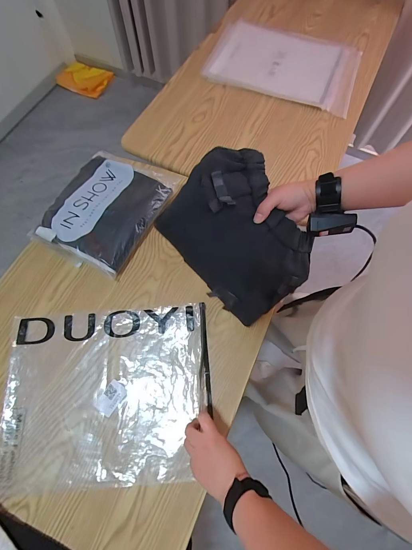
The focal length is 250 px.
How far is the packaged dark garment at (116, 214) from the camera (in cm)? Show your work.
Edge pixels: (146, 165), (76, 265)
Real span ≈ 29.9 cm
Apparent span = √((146 - 76)² + (265 - 165)²) = 122 px
Distance = focal length · real span / apparent span = 250 · 29.9 / 122 = 61.3 cm
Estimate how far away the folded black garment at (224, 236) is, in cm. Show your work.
Edge pixels: (193, 168), (295, 289)
Real span ≈ 26.3 cm
Apparent span = √((295 - 193)² + (289 - 168)²) = 158 px
Distance = focal length · real span / apparent span = 250 · 26.3 / 158 = 41.6 cm
